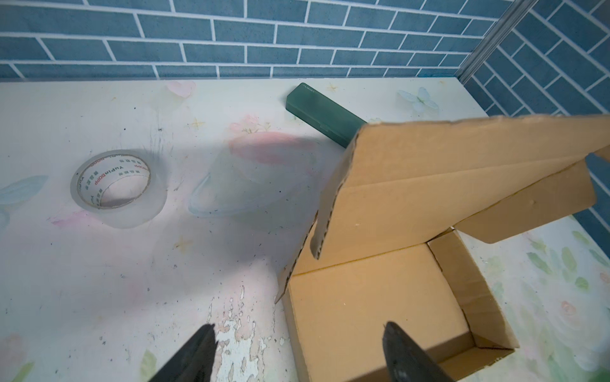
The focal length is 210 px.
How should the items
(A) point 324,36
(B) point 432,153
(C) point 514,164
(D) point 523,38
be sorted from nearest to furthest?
(B) point 432,153
(C) point 514,164
(A) point 324,36
(D) point 523,38

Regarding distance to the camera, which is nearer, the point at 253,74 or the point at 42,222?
the point at 42,222

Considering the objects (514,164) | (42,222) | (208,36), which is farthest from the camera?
(208,36)

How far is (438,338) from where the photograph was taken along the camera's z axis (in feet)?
1.034

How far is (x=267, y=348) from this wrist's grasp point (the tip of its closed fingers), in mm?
212

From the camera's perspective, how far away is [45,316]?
0.243 meters

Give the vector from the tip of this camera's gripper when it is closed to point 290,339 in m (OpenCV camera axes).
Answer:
(-0.007, 0.105, 0.181)

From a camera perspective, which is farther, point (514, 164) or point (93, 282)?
point (93, 282)

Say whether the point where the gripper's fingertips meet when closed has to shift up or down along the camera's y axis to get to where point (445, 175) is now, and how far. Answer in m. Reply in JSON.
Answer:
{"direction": "up", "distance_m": 0.073}

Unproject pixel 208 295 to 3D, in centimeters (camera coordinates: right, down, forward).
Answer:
(-11.7, 10.7, 28.3)

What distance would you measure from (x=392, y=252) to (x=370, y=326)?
118mm

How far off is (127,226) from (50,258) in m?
0.089

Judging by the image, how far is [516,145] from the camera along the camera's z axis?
13.9 centimetres

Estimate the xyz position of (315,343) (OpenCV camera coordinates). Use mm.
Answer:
(24, 164, 281)

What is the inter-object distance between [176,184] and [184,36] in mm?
287

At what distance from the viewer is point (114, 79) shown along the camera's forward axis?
43.8 cm

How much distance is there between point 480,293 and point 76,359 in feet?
1.703

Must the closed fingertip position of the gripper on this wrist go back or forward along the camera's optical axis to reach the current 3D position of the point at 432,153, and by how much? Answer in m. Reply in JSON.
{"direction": "forward", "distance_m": 0.029}

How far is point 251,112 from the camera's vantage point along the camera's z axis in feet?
1.446

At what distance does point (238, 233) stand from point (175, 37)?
1.261 feet

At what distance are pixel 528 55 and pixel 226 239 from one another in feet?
2.918

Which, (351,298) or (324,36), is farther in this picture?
(324,36)

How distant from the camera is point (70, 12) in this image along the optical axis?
34.5 centimetres

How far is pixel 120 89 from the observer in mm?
401

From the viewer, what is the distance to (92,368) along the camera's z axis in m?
0.232

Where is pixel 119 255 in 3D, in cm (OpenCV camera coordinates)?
(-23.4, 5.7, 28.3)

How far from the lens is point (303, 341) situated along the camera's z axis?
0.279 m
